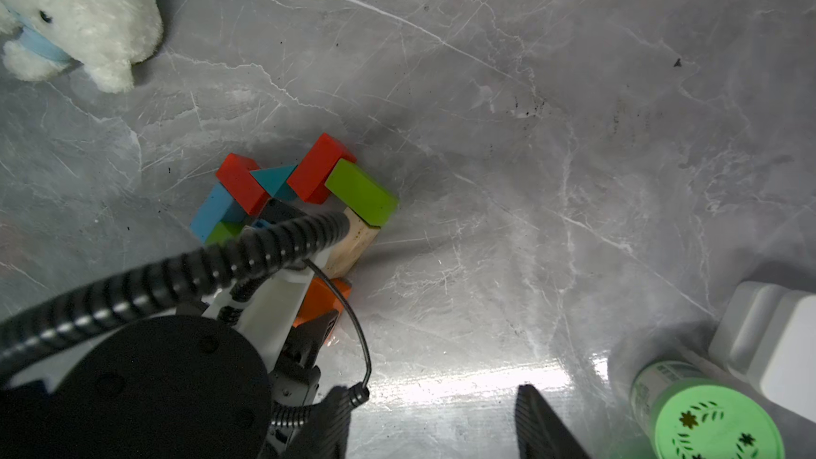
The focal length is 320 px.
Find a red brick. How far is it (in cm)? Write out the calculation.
Location: (307, 178)
Opposite edges: (300, 197), (342, 143)
Size in the image = √((342 − 300)² + (197 − 143)²) = 68 px
True size ≈ 6.3 cm
Depth = focal length × true size / size in the image = 320 × 6.3 / 68 = 29.6 cm
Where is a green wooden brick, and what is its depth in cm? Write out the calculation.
Location: (351, 184)
Opposite edges: (332, 171), (389, 216)
Size in the image = √((389 − 332)² + (216 − 171)²) = 73 px
True size ≈ 6.6 cm
Depth = focal length × true size / size in the image = 320 × 6.6 / 73 = 28.9 cm
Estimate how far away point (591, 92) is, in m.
0.27
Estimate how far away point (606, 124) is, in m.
0.27
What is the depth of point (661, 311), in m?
0.25
